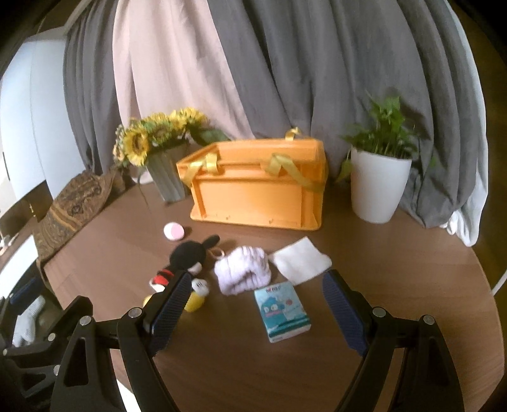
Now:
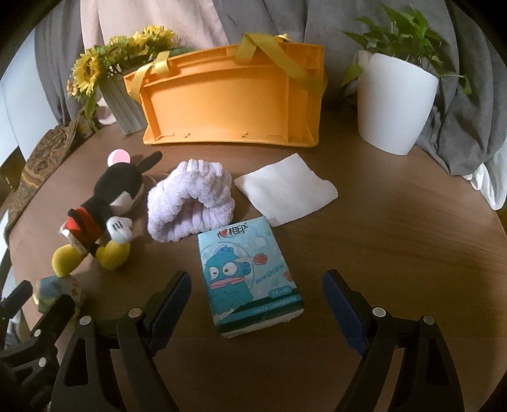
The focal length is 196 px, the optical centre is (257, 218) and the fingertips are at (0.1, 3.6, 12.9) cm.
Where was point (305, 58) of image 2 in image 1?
[312, 170]
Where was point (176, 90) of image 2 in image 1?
[221, 184]
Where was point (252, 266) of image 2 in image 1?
[285, 306]
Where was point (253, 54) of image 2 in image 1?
[279, 172]
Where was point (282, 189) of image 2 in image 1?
[298, 262]
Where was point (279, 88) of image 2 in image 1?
[295, 191]
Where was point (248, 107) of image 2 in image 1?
[273, 203]
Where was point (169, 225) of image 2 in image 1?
[234, 285]
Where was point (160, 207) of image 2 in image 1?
[230, 275]
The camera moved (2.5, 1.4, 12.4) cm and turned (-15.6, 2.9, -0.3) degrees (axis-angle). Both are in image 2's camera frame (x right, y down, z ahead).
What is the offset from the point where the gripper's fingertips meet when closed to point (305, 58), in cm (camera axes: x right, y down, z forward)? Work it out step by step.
Match in image 1: (312, 170)
Lens distortion: too large to triangulate
Depth by eye: about 14.7 cm
Right of the camera: about 5.0 cm
Down from the camera: about -16.4 cm
Offset = (right, down, depth) - fingertips = (5.0, -16.4, 14.7) - (0.1, 3.6, 12.9) = (4.9, -20.0, 1.8) cm
Between the fingers? no
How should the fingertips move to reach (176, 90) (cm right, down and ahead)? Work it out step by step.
Match in image 1: (221, 184)
Lens distortion: too large to triangulate
Depth by eye: about 20.8 cm
Right of the camera: about -11.0 cm
Down from the camera: about -17.5 cm
Offset = (right, down, depth) - fingertips = (-11.0, -17.5, 20.8) - (0.1, 3.6, 12.9) = (-11.1, -21.1, 7.9) cm
Between the fingers? no
